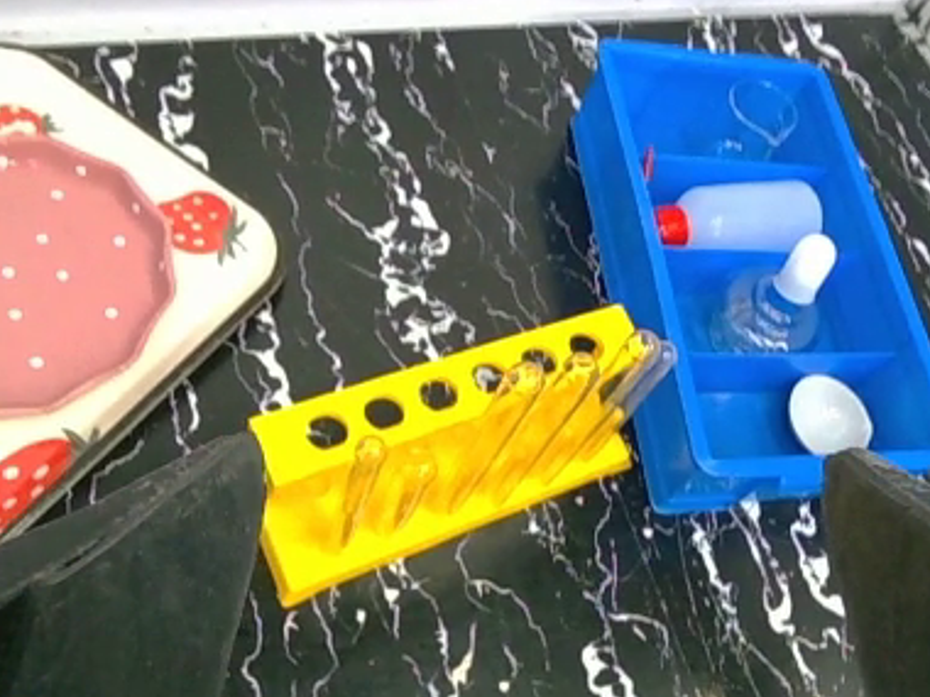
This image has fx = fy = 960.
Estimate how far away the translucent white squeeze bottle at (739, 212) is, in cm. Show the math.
Real span ≈ 5.0 cm
Endpoints: (739, 184), (739, 248)
Span in pixels = 248 - 184 = 64 px
Depth = focal length × real span / span in pixels = 960 × 5.0 / 64 = 75.0 cm
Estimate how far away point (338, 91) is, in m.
0.72
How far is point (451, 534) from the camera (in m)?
0.57
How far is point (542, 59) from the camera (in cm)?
80.4
